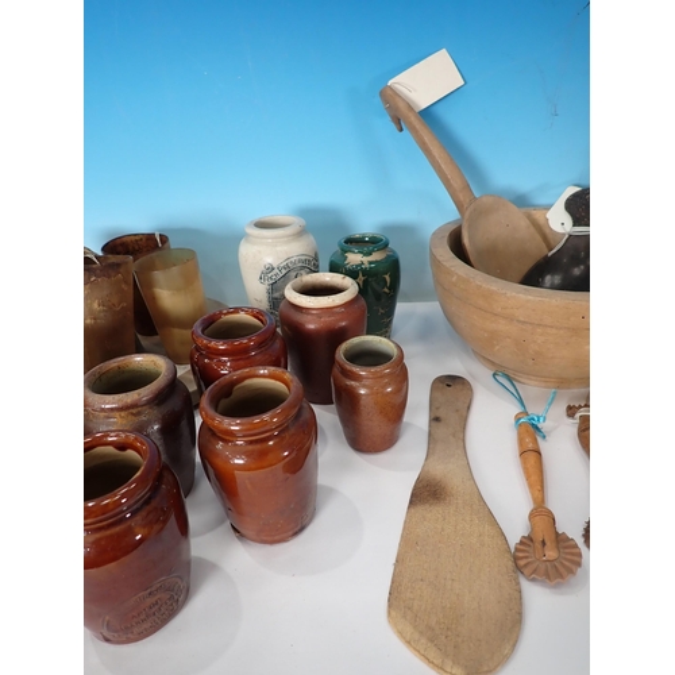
Comparing how far the small brown stoneware jar located at (132, 539) and the green glazed vase are from the camera, the nearer is the small brown stoneware jar.
The white paper price tag located at (428, 80) has a depth from the camera of 0.650 meters.
From the image, the width of the green glazed vase is estimated at 0.061 meters.
End to end, the small brown stoneware jar located at (132, 539) spans about 0.118 meters.
